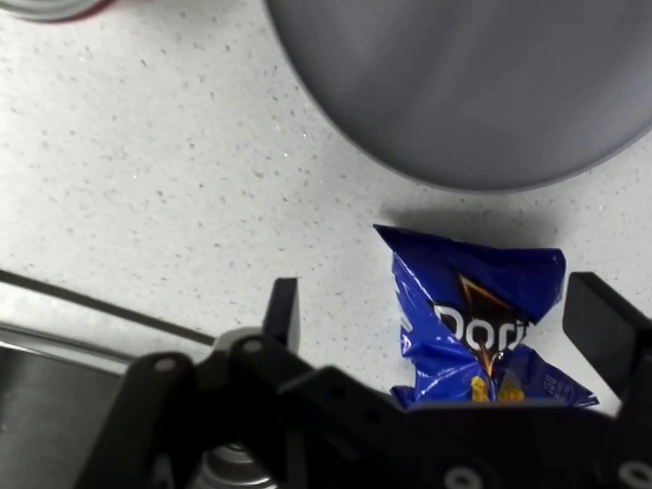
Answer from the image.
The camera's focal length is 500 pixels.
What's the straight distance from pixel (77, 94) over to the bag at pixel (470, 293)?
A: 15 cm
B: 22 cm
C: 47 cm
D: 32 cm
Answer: B
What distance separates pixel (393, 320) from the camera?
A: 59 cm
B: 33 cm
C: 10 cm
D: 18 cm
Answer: B
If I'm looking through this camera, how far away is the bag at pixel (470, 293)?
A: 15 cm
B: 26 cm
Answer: B
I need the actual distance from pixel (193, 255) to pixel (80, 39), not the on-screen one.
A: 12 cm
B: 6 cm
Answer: A
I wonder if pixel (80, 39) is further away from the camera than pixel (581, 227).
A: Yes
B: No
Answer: B
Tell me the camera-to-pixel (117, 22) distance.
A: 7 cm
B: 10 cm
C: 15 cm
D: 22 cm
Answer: D
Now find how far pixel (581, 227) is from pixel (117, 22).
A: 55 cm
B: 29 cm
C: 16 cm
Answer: B
